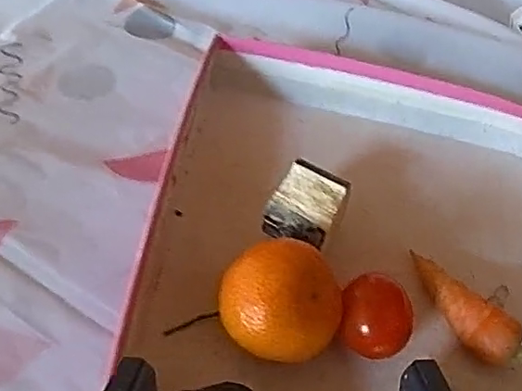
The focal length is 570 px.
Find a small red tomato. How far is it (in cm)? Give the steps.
Location: (375, 304)
Edges: (374, 359), (380, 273)
Size in the image = sqrt((380 - 374)**2 + (359 - 273)**2) = 86 px
Real size ~ 2.9 cm
Distance from the camera = focal length * real size / size in the image = 570 * 2.9 / 86 = 19.2 cm
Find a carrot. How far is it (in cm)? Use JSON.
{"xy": [473, 317], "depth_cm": 20.1}
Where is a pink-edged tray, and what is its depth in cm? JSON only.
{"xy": [457, 174], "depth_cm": 27.3}
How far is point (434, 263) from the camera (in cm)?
22.3
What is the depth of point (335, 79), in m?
0.275
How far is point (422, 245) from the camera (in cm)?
23.9
